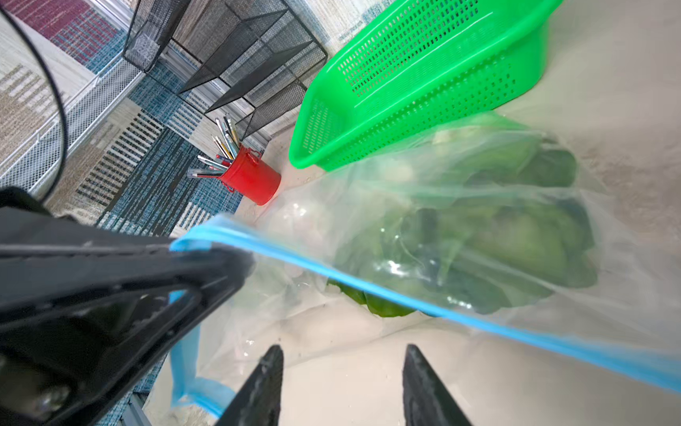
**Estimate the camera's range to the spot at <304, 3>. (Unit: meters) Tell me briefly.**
Somewhere near 0.545m.

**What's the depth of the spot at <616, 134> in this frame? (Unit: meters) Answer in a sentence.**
It's 0.228m away.

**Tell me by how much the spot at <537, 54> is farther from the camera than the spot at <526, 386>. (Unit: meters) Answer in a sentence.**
The spot at <537, 54> sits 0.079m further back.

